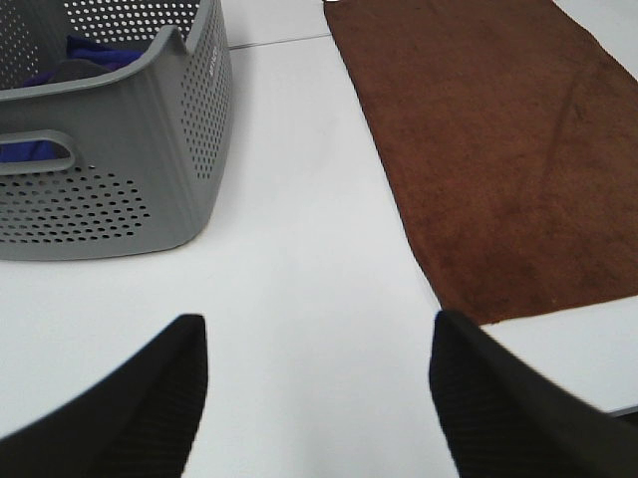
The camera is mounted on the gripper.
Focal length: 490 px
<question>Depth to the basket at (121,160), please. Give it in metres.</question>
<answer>About 0.367 m.</answer>
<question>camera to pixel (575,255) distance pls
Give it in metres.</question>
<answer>About 0.434 m.</answer>
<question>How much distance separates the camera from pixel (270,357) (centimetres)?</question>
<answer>The camera is 38.6 cm from pixel (270,357).</answer>
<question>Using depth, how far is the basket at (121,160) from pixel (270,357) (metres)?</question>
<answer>Looks like 0.187 m.</answer>
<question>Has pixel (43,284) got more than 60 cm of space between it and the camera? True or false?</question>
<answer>false</answer>
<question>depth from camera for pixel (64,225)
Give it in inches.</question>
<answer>Looks like 16.3 in.</answer>
